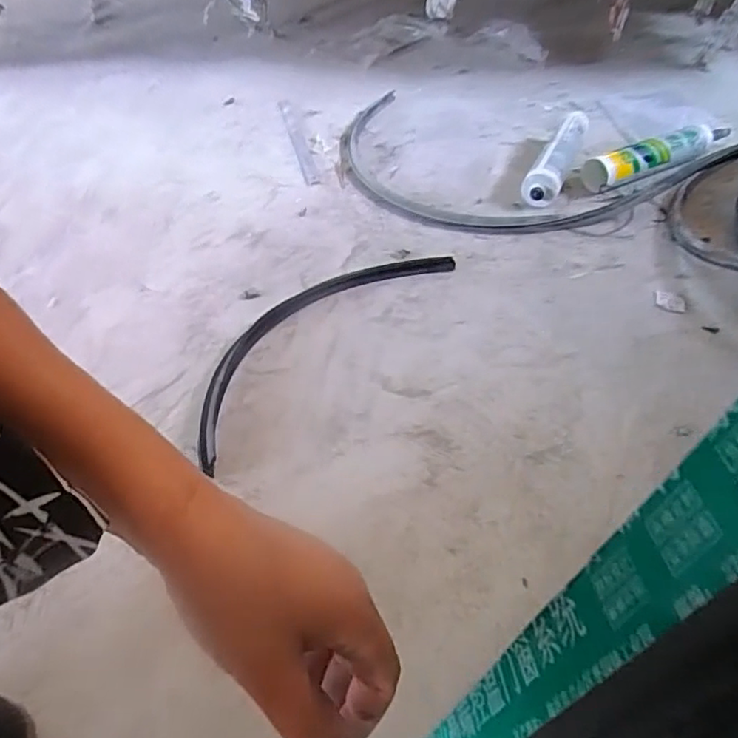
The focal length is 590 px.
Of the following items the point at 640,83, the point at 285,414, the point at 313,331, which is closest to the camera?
the point at 285,414

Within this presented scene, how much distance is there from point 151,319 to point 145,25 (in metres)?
1.191

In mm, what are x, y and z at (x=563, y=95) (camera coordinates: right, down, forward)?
(378, -532, 1143)

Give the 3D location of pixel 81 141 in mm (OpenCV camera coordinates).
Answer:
(-482, -382, 989)

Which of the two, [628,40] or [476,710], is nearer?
[476,710]

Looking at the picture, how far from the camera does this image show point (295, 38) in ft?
4.712

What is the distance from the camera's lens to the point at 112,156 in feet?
3.129

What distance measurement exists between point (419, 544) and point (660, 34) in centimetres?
139.8

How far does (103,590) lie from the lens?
453 millimetres

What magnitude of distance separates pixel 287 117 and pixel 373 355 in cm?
64.1

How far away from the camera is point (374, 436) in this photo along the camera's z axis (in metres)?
0.548

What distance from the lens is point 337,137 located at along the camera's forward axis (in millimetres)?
1011

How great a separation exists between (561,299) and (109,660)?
574mm

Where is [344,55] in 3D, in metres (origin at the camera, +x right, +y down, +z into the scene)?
(-0.058, -0.734, 1.376)

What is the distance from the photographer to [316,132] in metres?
1.019

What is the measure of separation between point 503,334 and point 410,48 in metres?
0.997

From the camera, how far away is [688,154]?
2.930ft

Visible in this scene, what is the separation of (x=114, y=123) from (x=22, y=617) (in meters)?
0.856

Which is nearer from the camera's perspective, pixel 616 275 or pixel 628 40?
pixel 616 275

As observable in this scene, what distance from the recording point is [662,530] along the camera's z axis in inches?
5.29

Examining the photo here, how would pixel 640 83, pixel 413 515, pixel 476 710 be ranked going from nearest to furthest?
pixel 476 710
pixel 413 515
pixel 640 83

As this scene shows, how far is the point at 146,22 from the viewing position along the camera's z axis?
148.5 cm

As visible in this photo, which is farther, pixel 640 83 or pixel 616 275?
pixel 640 83
